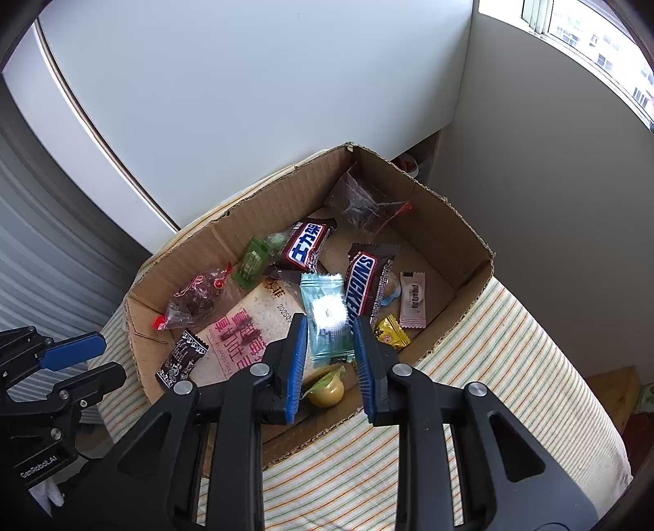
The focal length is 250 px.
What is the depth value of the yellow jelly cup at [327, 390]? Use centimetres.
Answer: About 16.1 cm.
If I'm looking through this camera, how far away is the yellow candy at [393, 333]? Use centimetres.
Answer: About 19.9 cm.
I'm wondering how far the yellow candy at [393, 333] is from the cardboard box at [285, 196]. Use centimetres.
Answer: About 15.1 cm.
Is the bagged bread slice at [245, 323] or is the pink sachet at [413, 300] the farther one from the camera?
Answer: The pink sachet.
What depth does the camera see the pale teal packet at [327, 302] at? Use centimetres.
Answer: About 13.6 cm.
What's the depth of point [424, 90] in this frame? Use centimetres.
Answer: About 36.8 cm.
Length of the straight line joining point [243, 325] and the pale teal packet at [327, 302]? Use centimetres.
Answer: About 8.0 cm.
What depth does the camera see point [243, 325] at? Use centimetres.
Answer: About 17.8 cm.
